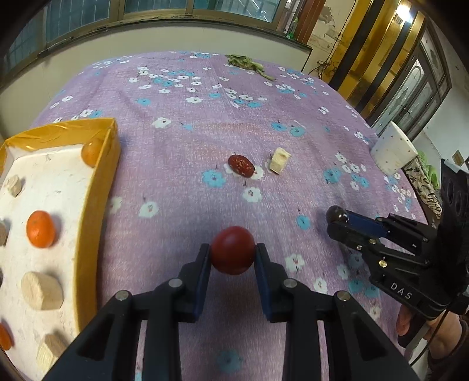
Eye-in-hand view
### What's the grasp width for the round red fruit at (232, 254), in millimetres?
27 millimetres, roughly.

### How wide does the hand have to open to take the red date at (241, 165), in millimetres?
Approximately 20 millimetres.

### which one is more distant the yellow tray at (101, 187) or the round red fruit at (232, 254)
The yellow tray, it's more distant.

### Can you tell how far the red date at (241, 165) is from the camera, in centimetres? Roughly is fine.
Approximately 18 centimetres.

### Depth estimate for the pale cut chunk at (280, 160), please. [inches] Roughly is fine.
Roughly 7 inches from the viewpoint.

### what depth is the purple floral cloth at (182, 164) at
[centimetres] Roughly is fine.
The camera is 18 centimetres from the purple floral cloth at (182, 164).

